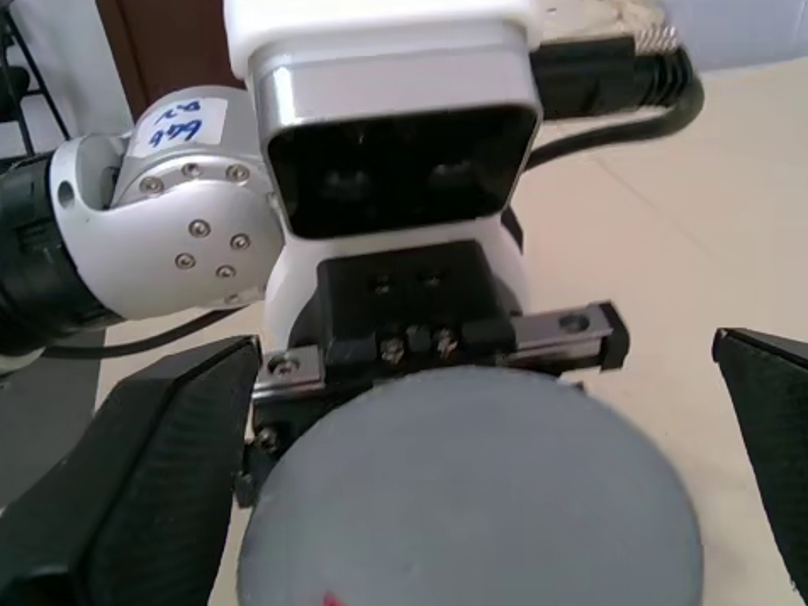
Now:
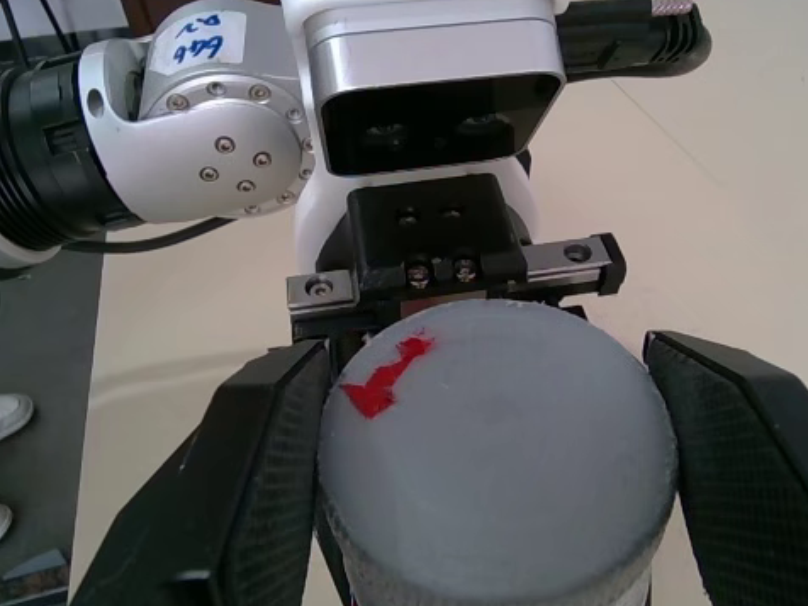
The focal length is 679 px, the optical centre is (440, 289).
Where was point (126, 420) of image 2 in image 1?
hidden
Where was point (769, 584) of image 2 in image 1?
on the gripper
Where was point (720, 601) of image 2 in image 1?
on the gripper
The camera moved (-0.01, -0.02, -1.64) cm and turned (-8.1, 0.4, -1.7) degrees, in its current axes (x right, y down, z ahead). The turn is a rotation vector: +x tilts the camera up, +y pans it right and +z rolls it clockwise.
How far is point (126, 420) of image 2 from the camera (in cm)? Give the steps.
Same point in image 1: hidden, so can't triangulate
Depth: about 31.6 cm
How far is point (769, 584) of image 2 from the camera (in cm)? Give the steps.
Same point in image 1: it moves with the camera, so can't triangulate
Depth: about 6.9 cm
